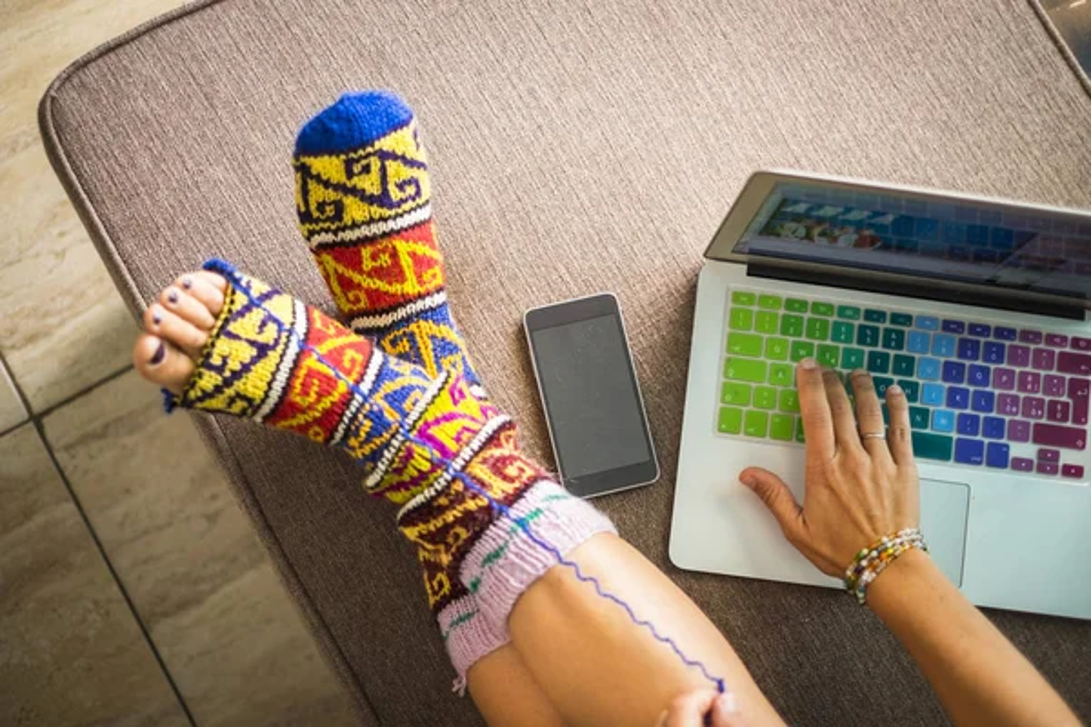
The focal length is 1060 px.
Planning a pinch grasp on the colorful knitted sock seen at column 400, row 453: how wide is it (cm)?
around 10.2 centimeters
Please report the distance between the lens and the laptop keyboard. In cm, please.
around 76.2 centimeters
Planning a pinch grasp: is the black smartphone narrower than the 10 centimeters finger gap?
yes
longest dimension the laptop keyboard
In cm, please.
around 26.3 centimeters
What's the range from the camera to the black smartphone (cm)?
around 76.7 centimeters
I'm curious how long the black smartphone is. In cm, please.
around 14.3 centimeters
